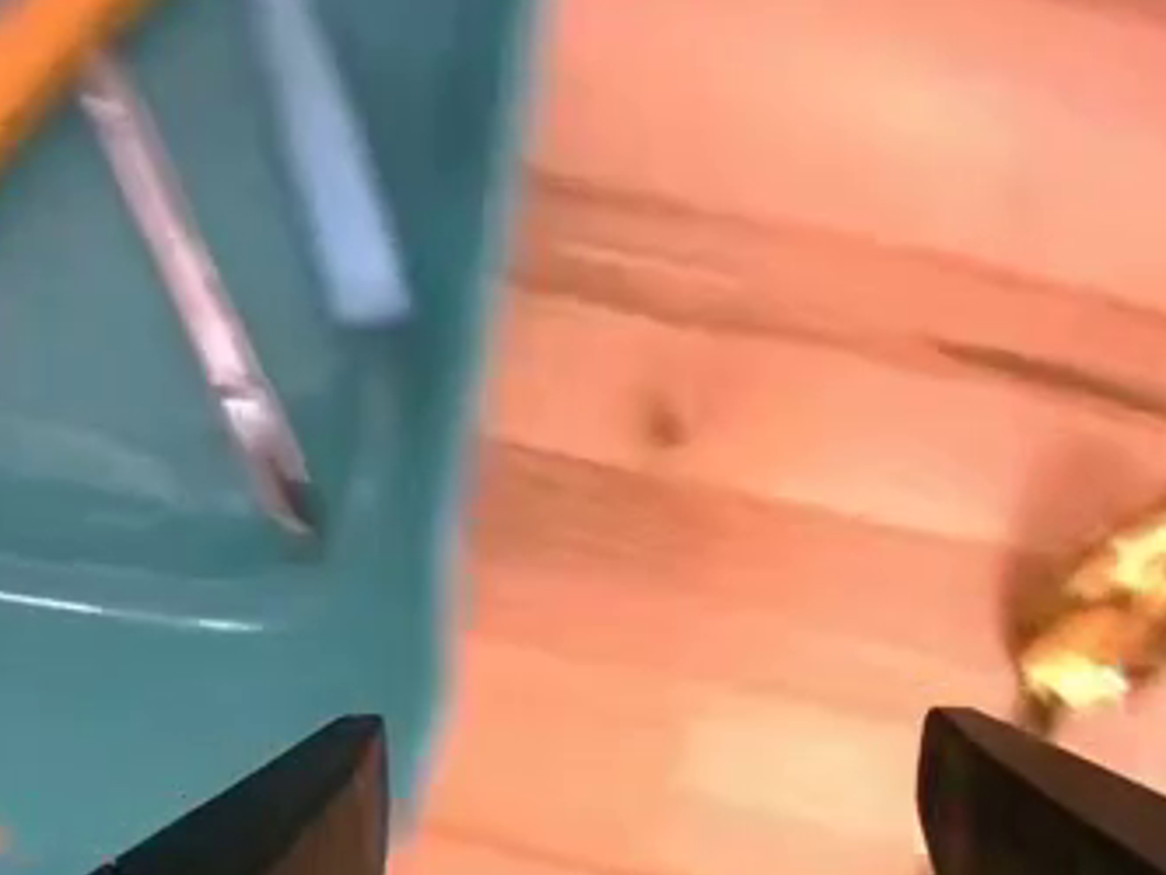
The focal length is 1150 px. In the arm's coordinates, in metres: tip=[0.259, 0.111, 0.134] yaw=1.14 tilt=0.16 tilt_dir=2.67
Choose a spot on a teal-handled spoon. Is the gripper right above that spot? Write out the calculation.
Teal-handled spoon: pixel (1139, 589)
Spot straight below the gripper: (617, 534)
Gap right in the image ~ 0.114 m
Gap up in the image ~ -0.011 m
Image right, in the arm's axes = (cos(yaw), sin(yaw)) = (cos(1.14), sin(1.14)) = (0.418, 0.909)
Image up, in the arm's axes = (-sin(yaw), cos(yaw)) = (-0.909, 0.418)
Move = gap right * image right + gap up * image up = 0.114 * (0.418, 0.909) + (-0.011) * (-0.909, 0.418) = (0.058, 0.099) m
Target = tip + move = (0.259, 0.111) + (0.058, 0.099) = (0.317, 0.210) m
Distance to move = sqrt(0.058**2 + 0.099**2) = 0.115 m
Lined up (within 0.02 m)? 0.115 >= 0.02, so no
